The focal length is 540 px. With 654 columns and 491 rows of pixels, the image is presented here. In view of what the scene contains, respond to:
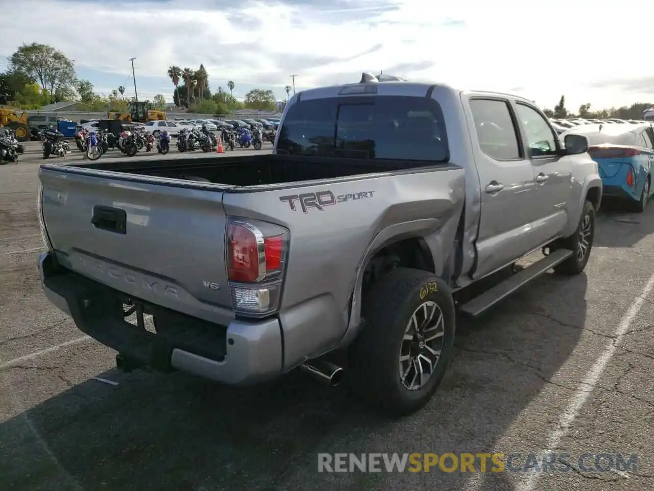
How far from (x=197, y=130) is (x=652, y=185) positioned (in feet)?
86.9

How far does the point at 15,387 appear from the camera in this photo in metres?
3.70

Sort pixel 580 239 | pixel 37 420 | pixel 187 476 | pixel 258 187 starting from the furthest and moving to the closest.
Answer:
1. pixel 580 239
2. pixel 37 420
3. pixel 187 476
4. pixel 258 187

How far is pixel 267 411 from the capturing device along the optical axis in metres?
3.42

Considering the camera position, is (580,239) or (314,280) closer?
(314,280)

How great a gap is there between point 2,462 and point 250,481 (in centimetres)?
139

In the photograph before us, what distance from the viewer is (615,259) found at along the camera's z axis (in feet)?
23.3

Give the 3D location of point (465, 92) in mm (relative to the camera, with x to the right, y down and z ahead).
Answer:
(1029, -1135, 3982)

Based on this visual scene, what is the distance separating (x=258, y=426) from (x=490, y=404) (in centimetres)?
150

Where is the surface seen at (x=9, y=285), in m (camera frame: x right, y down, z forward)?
(-3.43, 0.43, 5.80)

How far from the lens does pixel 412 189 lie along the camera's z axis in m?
3.18

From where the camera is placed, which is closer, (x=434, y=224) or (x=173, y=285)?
(x=173, y=285)

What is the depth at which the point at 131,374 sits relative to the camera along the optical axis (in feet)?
12.8

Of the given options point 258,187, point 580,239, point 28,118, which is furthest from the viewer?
point 28,118

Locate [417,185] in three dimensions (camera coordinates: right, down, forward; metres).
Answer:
(0.55, -0.36, 3.23)

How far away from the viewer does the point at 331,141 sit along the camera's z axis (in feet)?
14.7

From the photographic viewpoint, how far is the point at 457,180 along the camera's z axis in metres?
3.62

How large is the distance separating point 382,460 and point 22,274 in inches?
200

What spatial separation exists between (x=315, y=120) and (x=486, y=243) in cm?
177

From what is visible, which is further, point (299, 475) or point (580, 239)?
point (580, 239)

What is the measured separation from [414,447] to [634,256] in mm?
5663

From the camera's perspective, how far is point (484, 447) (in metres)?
3.06

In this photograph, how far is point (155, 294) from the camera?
2.81m
